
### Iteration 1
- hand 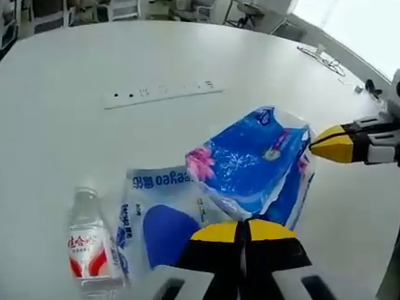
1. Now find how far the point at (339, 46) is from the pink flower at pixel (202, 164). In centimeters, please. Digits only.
250.9
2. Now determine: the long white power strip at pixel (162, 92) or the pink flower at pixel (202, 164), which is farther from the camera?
long white power strip

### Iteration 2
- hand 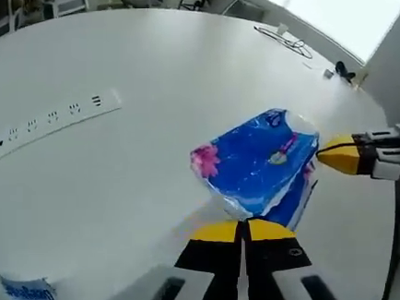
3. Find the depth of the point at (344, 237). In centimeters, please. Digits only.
23.6
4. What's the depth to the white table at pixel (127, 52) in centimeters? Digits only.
40.2
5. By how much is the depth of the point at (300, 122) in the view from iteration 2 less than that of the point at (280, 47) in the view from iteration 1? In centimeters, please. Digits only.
76.7
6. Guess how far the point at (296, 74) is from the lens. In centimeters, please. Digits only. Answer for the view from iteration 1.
69.4

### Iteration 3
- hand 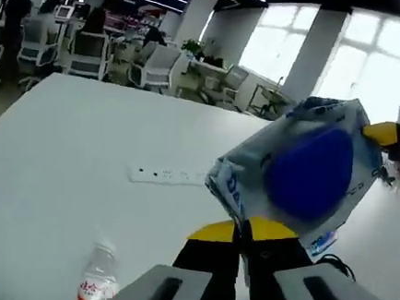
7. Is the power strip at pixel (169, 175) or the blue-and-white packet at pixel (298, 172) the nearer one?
blue-and-white packet
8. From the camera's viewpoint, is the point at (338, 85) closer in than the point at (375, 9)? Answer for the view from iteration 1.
Yes.
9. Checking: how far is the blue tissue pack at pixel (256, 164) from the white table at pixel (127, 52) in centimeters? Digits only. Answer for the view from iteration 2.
41.3
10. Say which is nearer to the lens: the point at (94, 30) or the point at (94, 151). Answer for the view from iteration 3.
point at (94, 151)
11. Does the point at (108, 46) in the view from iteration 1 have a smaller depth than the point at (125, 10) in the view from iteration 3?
Yes.
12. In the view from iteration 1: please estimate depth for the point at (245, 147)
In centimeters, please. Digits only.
16.3
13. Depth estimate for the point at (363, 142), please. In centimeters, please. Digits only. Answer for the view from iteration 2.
15.8
